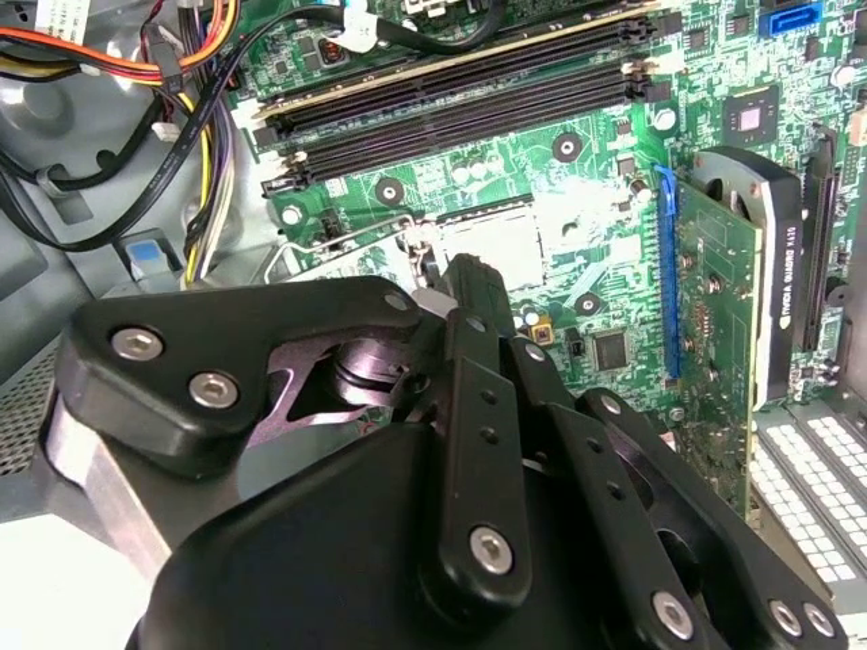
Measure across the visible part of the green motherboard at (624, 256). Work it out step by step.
Physical size ≈ 25.9 cm
Edges: (281, 256), (848, 256)
Apparent size = 848 − 281 = 567 px
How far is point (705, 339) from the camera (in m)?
0.22
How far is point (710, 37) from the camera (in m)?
0.20
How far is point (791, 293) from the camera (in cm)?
17.2
